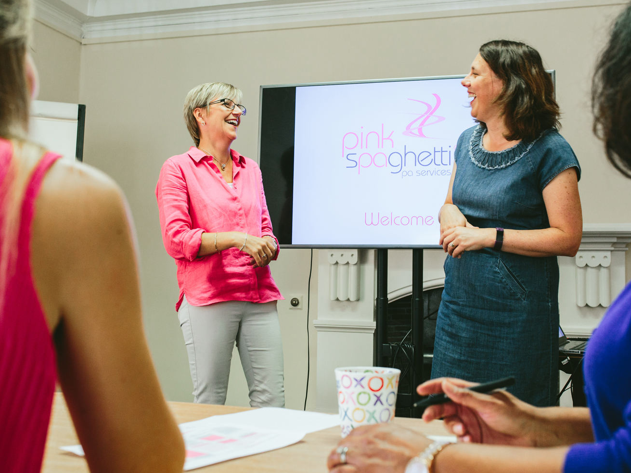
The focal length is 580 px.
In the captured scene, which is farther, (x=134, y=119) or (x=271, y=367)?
(x=134, y=119)

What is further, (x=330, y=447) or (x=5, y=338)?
(x=330, y=447)

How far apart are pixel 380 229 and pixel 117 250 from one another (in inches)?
89.2

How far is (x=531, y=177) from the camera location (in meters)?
1.40

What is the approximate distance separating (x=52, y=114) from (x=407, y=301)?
245 cm

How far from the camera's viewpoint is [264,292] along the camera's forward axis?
2067mm

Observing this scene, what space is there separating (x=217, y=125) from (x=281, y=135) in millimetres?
580

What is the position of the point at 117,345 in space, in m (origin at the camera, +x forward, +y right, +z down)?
(0.42, -0.14, 0.08)

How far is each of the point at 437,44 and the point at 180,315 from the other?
2351mm

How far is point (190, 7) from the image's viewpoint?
388 cm

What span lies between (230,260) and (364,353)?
1.43m

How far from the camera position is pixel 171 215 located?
2.03 m

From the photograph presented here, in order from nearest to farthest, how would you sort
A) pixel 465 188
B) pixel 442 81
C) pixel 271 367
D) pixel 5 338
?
pixel 5 338 < pixel 465 188 < pixel 271 367 < pixel 442 81

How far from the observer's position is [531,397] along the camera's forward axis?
136 centimetres

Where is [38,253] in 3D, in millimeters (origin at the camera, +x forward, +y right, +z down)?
(377, -179, 11)

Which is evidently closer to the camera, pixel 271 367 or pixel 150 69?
pixel 271 367

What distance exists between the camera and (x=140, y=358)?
0.43 m

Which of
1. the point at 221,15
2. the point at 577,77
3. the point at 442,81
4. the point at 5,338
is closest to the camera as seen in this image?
the point at 5,338

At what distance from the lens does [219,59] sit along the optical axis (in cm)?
387

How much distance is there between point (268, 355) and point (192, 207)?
0.60 m

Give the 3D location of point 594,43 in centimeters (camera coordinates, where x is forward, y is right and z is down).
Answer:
(325, 158, -110)

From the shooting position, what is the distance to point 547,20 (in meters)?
3.31

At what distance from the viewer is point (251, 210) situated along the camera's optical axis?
218cm
